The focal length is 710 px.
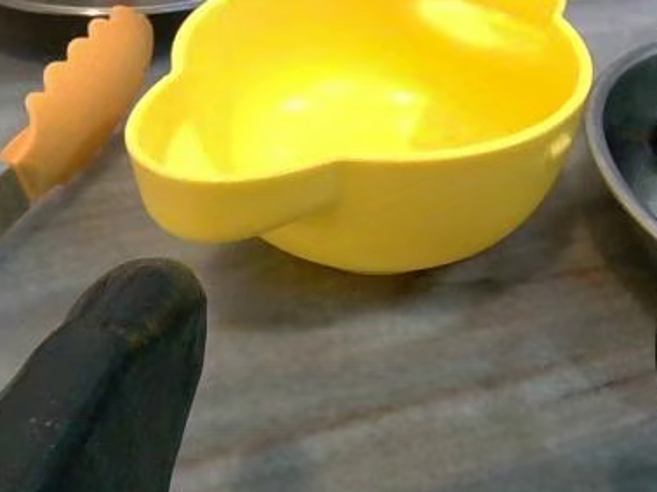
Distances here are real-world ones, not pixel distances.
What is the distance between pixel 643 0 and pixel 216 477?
28.7cm

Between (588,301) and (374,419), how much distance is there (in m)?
0.068

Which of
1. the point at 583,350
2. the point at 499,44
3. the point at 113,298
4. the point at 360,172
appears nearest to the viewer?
the point at 113,298

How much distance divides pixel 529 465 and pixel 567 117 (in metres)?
0.078

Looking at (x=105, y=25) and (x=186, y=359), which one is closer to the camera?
(x=186, y=359)

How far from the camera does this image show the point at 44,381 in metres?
0.070

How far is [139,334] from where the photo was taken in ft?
0.259

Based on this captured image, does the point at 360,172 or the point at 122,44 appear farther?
the point at 122,44

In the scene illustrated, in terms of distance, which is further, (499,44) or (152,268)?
(499,44)

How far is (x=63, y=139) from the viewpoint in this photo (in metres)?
0.208

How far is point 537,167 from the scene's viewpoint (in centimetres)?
15.7

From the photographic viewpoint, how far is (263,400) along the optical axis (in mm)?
165

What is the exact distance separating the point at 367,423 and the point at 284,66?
0.384 ft

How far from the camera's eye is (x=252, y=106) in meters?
0.212

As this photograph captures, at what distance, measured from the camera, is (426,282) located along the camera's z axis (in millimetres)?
190

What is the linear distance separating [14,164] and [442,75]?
0.128m

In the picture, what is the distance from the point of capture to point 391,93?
231 mm

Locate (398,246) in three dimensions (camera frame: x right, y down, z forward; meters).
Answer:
(0.016, 0.000, 0.161)

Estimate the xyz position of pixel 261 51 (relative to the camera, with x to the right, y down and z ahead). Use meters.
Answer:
(-0.020, -0.059, 0.216)

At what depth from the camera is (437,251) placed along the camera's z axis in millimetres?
165

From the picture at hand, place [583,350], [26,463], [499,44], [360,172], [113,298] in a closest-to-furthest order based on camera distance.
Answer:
[26,463], [113,298], [360,172], [583,350], [499,44]

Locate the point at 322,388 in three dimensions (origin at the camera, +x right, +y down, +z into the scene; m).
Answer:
(-0.001, 0.034, 0.167)

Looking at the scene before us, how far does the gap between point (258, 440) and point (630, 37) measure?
236mm
